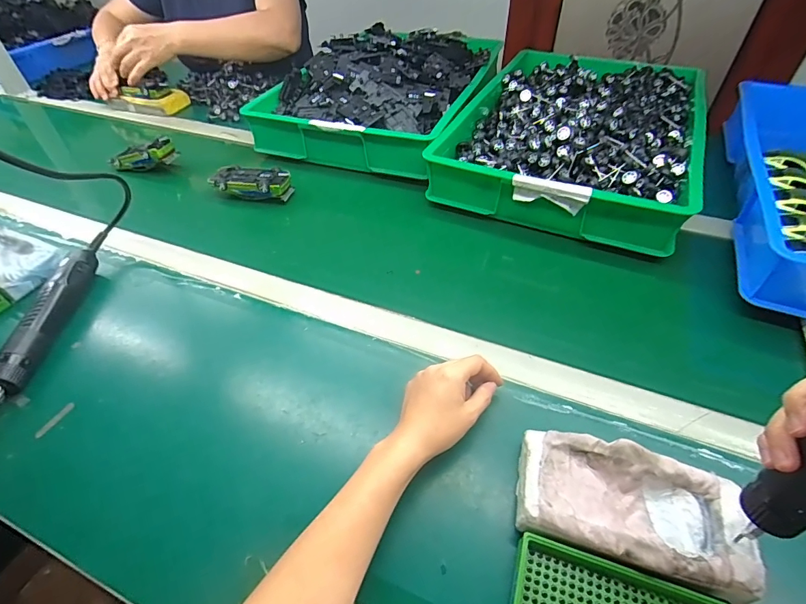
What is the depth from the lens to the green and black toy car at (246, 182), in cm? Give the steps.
Edges: (208, 182), (294, 187)
Actual span across the line of sight ~ 14.2 cm
Apparent span = sqrt((294 - 208)**2 + (187 - 182)**2) = 86 px
Focal length ~ 420 px
Distance from the camera = focal length * actual span / apparent span = 420 * 14.2 / 86 = 69.3 cm
